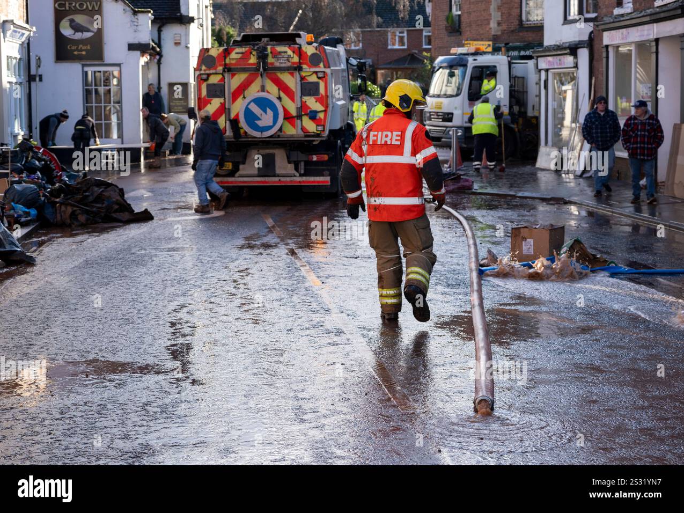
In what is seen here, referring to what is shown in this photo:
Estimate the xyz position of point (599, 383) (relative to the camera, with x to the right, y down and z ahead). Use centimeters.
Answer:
(165, 82, 649)

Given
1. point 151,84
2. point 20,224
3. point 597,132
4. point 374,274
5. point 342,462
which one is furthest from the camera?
point 151,84

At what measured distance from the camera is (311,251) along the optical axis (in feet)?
40.3

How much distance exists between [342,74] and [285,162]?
2597 millimetres

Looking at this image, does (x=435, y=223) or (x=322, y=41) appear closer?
(x=435, y=223)

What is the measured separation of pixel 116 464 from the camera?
508 cm

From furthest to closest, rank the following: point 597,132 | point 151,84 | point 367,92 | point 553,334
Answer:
point 151,84
point 367,92
point 597,132
point 553,334

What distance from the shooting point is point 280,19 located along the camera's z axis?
5324cm

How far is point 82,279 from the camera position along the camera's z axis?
10.6 meters

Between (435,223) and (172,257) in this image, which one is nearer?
(172,257)

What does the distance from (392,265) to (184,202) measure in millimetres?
10539

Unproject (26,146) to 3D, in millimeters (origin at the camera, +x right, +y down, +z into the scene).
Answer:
(-6024, -2092, 19298)

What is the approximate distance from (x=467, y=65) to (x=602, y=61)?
6.99 meters

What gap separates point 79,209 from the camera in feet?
50.4

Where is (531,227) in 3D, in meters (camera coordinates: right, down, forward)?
(2.07, -0.32, 11.04)

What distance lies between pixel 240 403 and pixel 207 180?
10.9 meters

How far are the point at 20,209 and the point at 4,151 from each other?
6018 millimetres

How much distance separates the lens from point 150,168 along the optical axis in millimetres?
26972

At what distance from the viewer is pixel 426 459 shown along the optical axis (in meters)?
5.11

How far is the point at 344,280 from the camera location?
10266 millimetres

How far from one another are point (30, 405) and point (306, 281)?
4438 mm

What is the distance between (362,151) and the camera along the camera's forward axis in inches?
332

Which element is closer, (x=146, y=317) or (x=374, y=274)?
(x=146, y=317)
